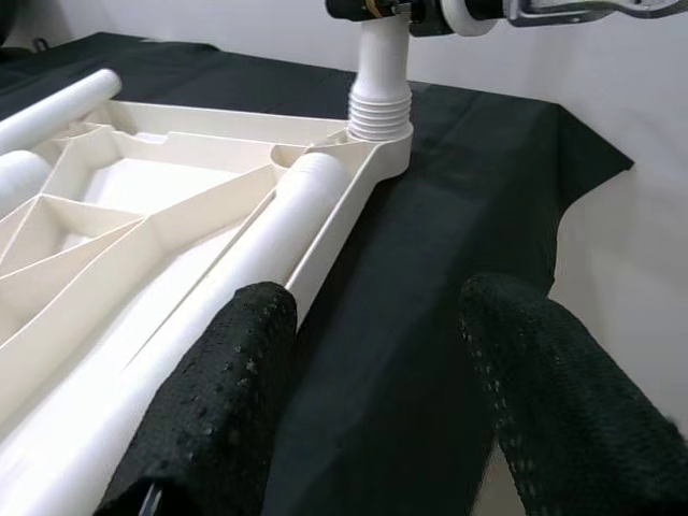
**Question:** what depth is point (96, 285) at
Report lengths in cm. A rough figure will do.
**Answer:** Seen from the camera, point (96, 285) lies at a depth of 26 centimeters.

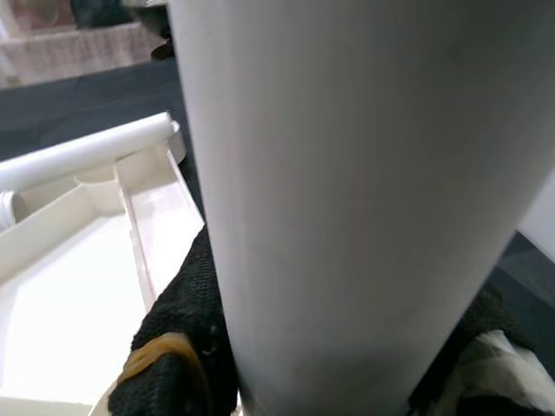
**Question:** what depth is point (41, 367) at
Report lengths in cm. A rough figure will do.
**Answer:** Seen from the camera, point (41, 367) lies at a depth of 19 centimeters.

